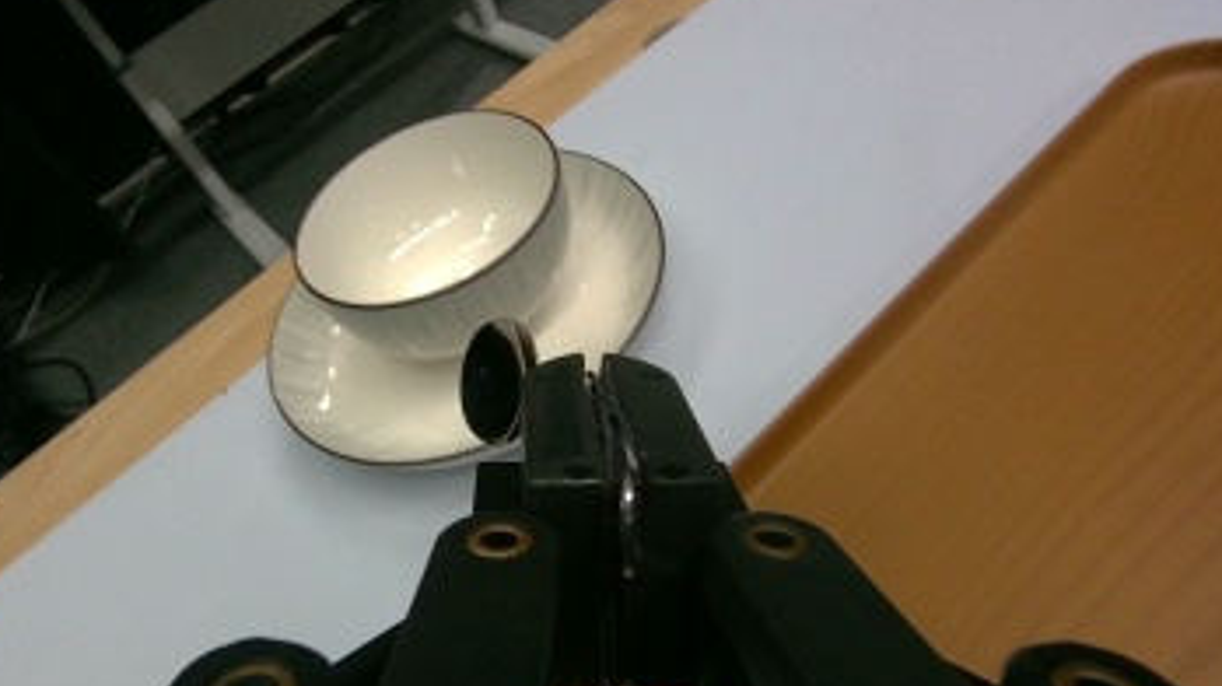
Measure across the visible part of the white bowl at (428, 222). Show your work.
Physical span ≈ 10.8 cm
Opposite edges: (324, 301), (559, 168)
Span in pixels = sqrt((559 - 324)^2 + (301 - 168)^2) = 270 px
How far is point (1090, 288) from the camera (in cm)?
26.3
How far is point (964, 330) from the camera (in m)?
0.269
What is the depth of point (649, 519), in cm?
8.1
